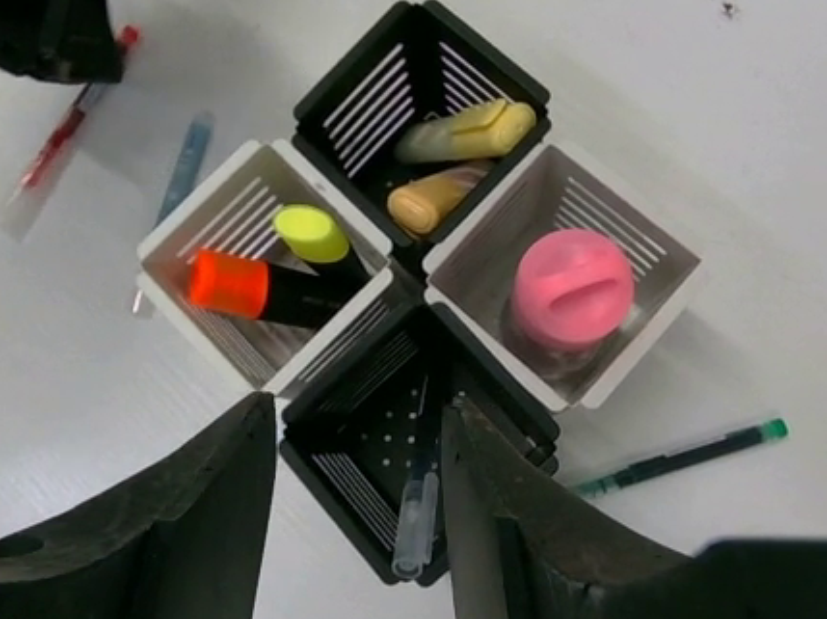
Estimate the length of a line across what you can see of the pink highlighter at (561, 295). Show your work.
Physical size ≈ 4.1 cm
Edge pixels: (521, 261), (610, 337)
Size in pixels = sqrt((610 - 521)^2 + (337 - 261)^2) = 117 px
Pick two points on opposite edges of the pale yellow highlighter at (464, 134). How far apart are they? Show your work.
Physical size ≈ 2.2 cm
Edge pixels: (462, 110), (468, 160)
Size in pixels = sqrt((468 - 462)^2 + (160 - 110)^2) = 50 px
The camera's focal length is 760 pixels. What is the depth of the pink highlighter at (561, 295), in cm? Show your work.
Depth = focal length * physical size / size in pixels = 760 * 4.1 / 117 = 26.6 cm
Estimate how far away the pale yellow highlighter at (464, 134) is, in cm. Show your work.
Depth = focal length * physical size / size in pixels = 760 * 2.2 / 50 = 33.4 cm
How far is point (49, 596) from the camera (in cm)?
5.3
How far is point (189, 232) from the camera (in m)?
0.322
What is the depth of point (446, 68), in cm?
34.9
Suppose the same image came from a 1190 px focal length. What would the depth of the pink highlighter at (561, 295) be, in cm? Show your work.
Depth = focal length * physical size / size in pixels = 1190 * 4.1 / 117 = 41.7 cm
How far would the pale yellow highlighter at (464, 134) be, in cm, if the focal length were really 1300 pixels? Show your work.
Depth = focal length * physical size / size in pixels = 1300 * 2.2 / 50 = 57.2 cm
